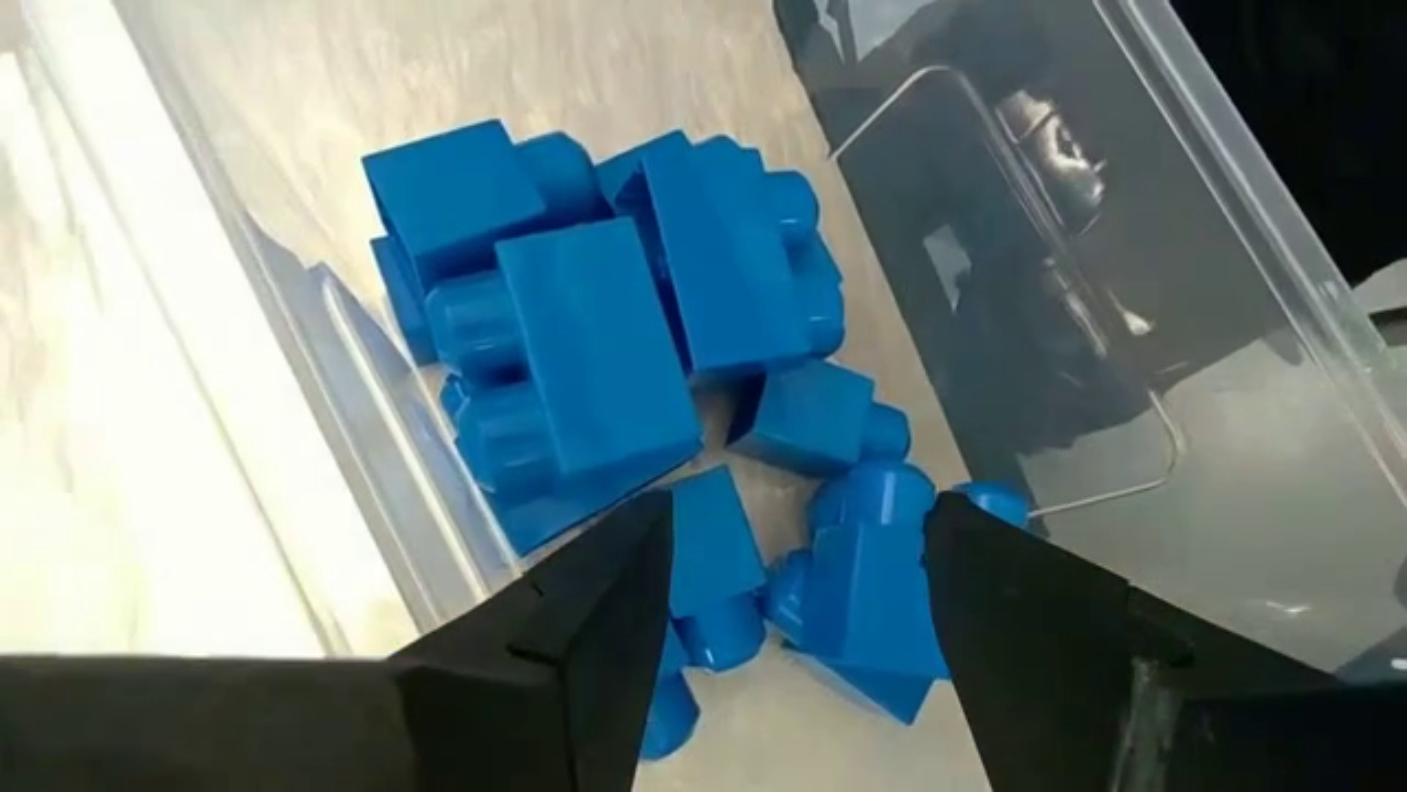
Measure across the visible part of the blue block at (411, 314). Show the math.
Real size ~ 4.0 cm
Edges: (386, 237), (428, 363)
Size in pixels = sqrt((428 - 386)**2 + (363 - 237)**2) = 133 px
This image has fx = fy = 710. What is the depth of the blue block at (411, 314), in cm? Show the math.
Distance = focal length * real size / size in pixels = 710 * 4.0 / 133 = 21.4 cm
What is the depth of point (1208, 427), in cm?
17.6
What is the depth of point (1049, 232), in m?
0.193
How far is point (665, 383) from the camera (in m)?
0.180
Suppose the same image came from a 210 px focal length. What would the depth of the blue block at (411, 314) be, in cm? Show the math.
Distance = focal length * real size / size in pixels = 210 * 4.0 / 133 = 6.3 cm
